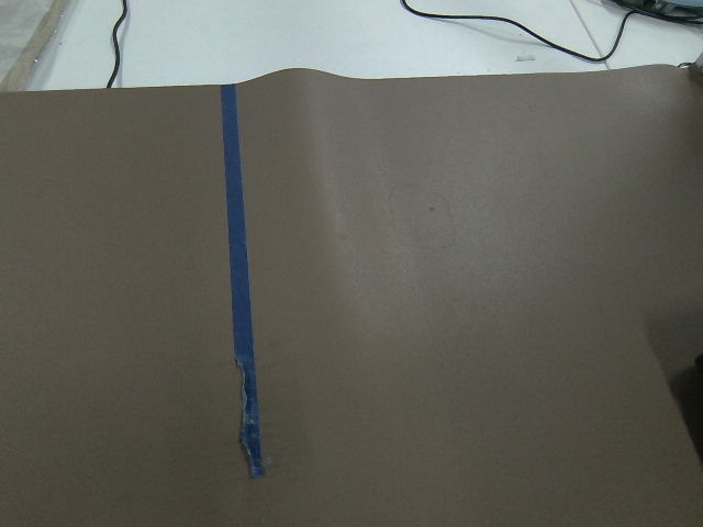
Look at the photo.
> Report the depth value at the surface at (520,213). (in cm)
32.9
> Say the depth of the surface at (447,370). (in cm)
27.4
> camera to the surface at (14,311) distance pls
(in cm)
26.8
> How far into the scene is the surface at (31,148), counting from the camera, in cm?
31.8
> depth from camera for the surface at (307,246)
(in cm)
30.2
> How far does the camera sit from the surface at (317,301), in cm?
28.6
